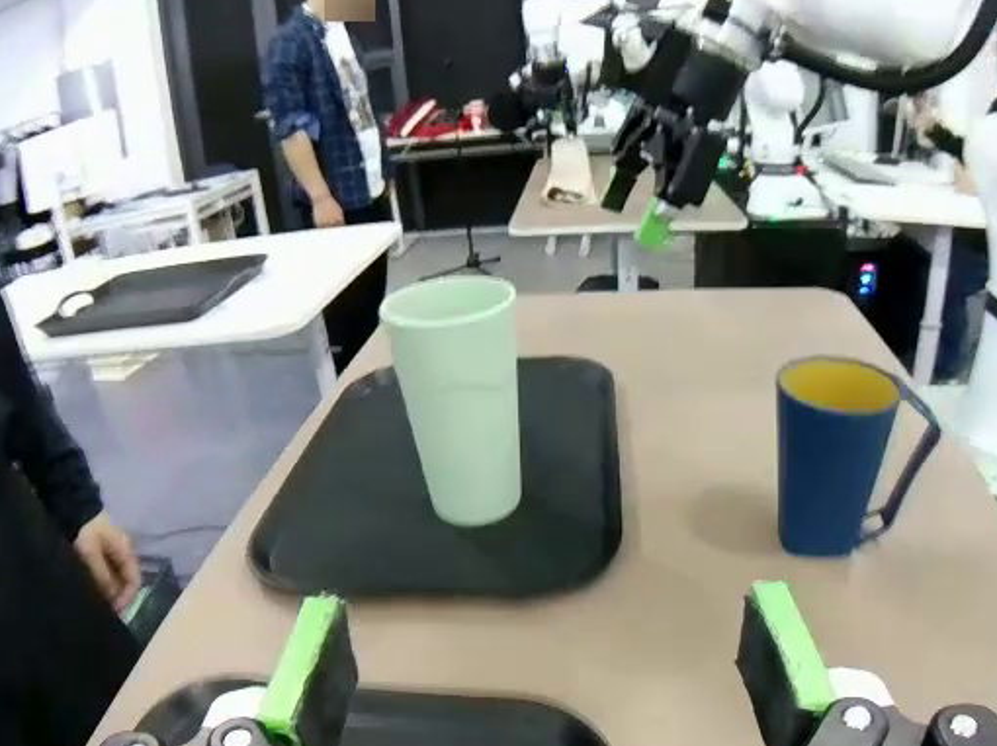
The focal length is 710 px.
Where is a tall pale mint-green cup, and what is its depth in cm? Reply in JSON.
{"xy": [454, 399], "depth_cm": 44.3}
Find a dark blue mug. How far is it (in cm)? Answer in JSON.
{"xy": [839, 452], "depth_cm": 39.3}
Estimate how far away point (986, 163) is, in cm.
65.9
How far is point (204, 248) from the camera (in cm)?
149.6
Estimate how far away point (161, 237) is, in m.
3.686
